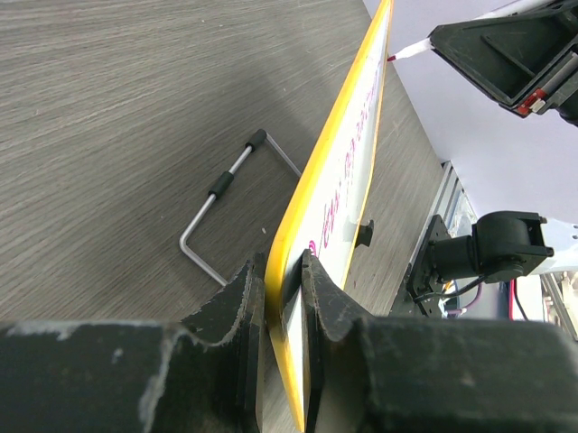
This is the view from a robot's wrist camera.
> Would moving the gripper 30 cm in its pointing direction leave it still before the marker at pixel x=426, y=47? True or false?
False
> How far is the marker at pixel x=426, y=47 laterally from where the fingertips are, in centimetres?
Approximately 11.0 cm right.
